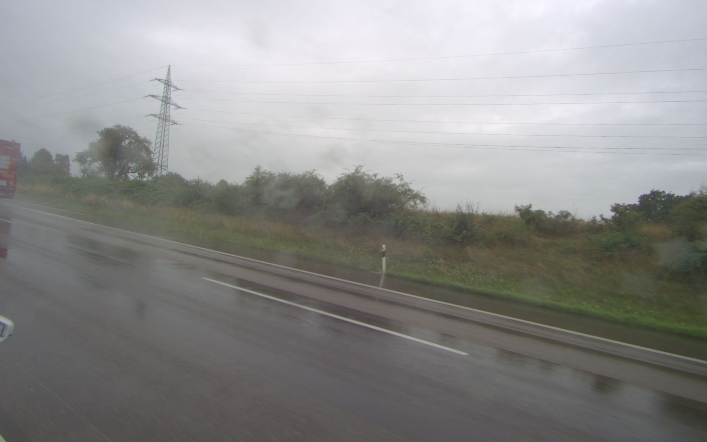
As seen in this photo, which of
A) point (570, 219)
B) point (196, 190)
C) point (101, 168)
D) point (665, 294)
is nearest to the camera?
point (665, 294)

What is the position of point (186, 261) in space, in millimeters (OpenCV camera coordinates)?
(-4806, 842, 10329)

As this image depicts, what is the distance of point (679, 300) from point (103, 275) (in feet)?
55.5

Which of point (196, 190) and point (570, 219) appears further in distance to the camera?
point (196, 190)

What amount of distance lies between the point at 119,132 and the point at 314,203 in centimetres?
6242

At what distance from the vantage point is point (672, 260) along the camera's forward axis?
1336cm

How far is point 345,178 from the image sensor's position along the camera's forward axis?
77.7ft

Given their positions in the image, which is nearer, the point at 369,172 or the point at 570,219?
the point at 570,219

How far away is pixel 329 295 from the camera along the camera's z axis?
8.18 m

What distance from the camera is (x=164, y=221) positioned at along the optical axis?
1063 inches

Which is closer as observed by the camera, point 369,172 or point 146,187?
point 369,172

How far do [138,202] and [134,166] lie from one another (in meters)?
46.8

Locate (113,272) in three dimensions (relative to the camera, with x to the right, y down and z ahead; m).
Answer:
(-4.88, 0.81, 7.34)

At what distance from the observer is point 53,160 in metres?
23.5

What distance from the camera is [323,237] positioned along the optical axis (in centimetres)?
2114

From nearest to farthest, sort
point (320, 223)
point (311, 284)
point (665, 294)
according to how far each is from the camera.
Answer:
point (311, 284)
point (665, 294)
point (320, 223)

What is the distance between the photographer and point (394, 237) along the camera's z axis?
1974cm

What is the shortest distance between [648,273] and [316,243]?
1482 centimetres

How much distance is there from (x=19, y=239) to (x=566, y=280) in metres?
30.4

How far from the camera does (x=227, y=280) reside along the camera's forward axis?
8.10 metres

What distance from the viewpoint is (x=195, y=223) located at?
84.2 feet

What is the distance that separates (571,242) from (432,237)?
20.9 ft

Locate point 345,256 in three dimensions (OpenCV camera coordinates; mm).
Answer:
(-456, 1242, 18268)
